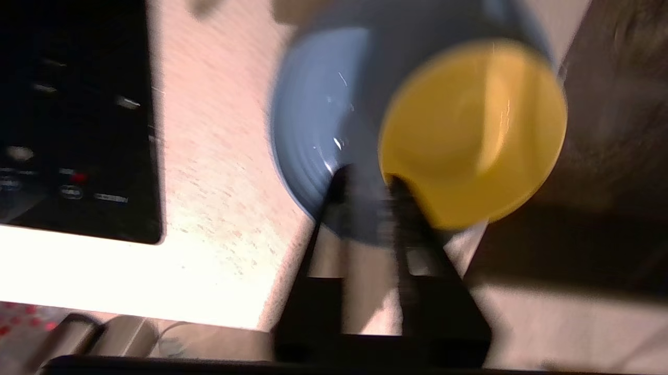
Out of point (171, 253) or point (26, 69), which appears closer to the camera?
point (26, 69)

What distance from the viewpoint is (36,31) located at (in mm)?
225

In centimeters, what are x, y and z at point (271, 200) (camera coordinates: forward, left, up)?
(30.0, 5.8, -0.9)

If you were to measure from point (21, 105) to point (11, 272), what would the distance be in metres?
0.175

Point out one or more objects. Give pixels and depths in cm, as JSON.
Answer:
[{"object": "pale-yellow bowl", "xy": [473, 130], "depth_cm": 25.5}, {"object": "slate-blue plate", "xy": [312, 136], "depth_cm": 26.5}]

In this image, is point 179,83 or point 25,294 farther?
point 25,294

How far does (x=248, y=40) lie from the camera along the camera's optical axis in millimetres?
232

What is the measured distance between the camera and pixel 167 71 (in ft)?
0.790

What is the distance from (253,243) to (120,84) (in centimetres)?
16.8

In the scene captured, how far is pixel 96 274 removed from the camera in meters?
0.325

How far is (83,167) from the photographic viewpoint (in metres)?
0.270

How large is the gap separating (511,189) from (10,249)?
43.3 centimetres

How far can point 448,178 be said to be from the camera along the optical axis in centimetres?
26.3

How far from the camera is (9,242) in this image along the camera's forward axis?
0.303 metres

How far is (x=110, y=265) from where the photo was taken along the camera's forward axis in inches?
12.64

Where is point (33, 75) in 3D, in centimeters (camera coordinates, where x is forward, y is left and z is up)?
(23.7, 21.5, 8.0)

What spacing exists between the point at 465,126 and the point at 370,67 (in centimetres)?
8.3
